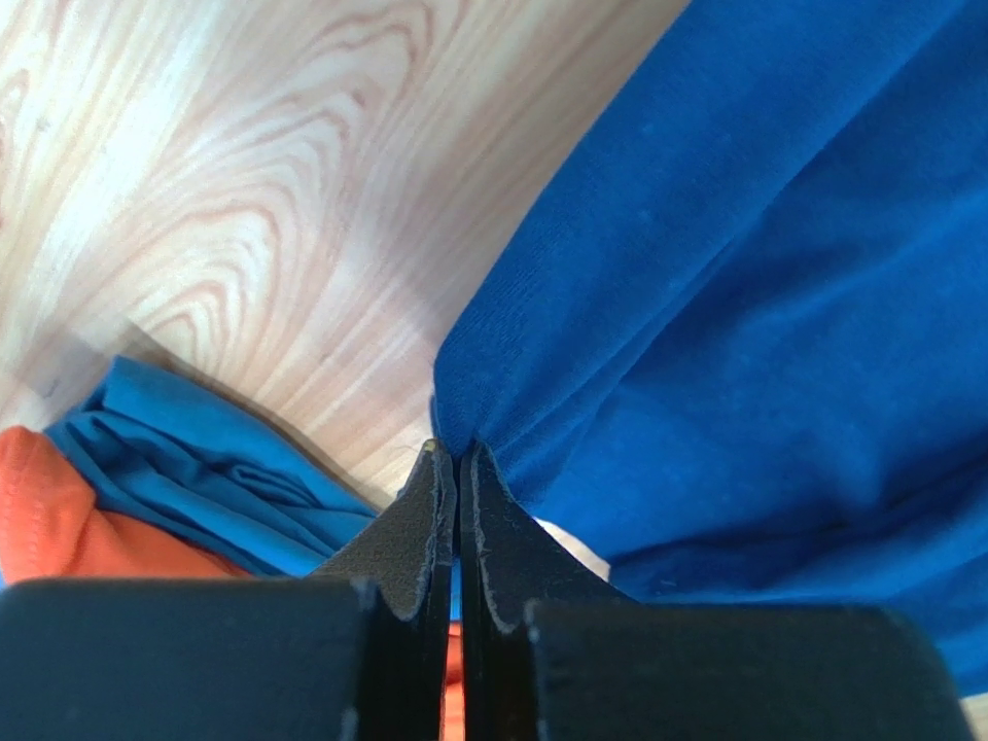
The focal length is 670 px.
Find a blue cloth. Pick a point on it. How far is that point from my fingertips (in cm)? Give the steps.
Where the fingertips would meet: pixel (459, 462), depth: about 14.9 cm
Blue cloth: pixel (186, 466), depth: about 21.9 cm
Forward = object depth - fingertip depth = 21.9 - 14.9 = 7.0 cm
Right of the fingertips: about -9.0 cm
Down from the fingertips: about 1.1 cm
Total distance = sqrt(forward^2 + right^2 + down^2) = sqrt(7.0^2 + (-9.0)^2 + 1.1^2) = 11.5 cm
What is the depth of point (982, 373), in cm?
18.4
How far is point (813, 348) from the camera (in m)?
0.19
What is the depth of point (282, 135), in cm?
17.9
